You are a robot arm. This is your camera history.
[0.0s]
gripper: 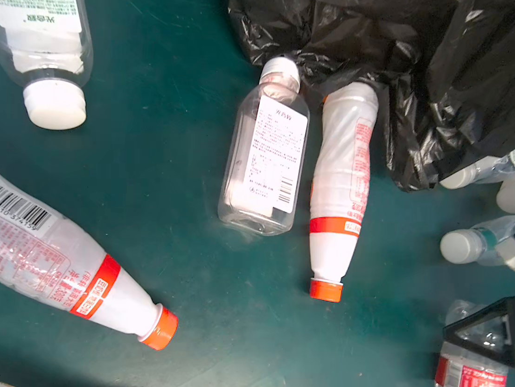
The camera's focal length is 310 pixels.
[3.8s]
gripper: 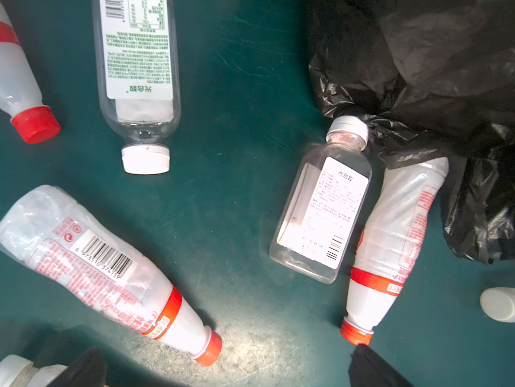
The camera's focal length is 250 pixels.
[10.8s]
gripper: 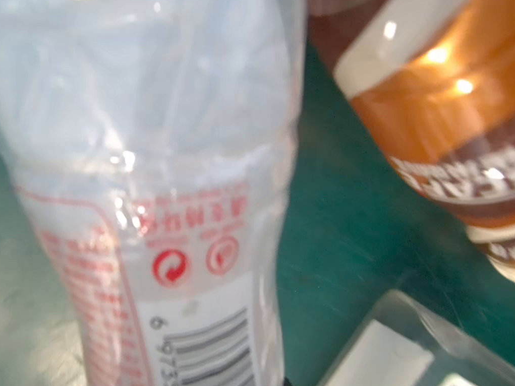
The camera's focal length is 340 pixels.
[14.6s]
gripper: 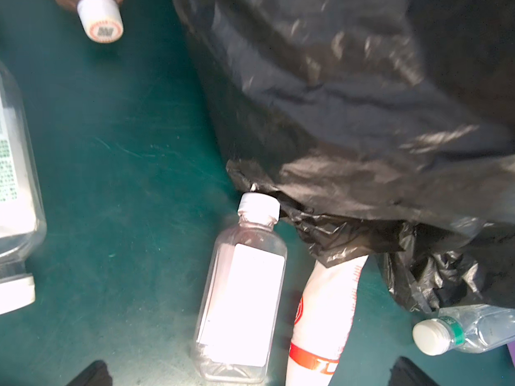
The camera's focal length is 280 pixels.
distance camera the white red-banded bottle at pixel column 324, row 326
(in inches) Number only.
10.4
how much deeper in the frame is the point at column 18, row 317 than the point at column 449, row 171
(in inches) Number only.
4.2
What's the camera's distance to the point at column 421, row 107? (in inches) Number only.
3.5
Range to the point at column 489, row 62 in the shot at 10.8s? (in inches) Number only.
3.5
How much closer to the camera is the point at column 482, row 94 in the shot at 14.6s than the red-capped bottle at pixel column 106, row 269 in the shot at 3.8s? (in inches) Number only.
3.7
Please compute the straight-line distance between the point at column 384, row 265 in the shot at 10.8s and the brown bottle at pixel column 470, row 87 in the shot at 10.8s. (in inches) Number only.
3.9
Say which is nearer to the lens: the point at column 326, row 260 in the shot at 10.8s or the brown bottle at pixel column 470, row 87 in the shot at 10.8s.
brown bottle at pixel column 470, row 87 in the shot at 10.8s
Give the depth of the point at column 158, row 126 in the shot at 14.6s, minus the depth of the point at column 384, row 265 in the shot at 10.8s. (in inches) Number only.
3.5
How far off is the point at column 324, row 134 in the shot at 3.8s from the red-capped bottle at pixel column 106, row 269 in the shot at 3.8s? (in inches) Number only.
10.1
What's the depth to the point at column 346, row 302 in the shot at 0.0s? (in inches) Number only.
13.7
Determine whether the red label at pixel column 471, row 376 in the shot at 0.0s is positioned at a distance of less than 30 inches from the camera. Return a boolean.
true
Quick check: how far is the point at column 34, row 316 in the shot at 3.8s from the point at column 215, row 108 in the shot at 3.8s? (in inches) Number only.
9.9
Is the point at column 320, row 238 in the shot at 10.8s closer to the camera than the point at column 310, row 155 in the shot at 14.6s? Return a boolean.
false
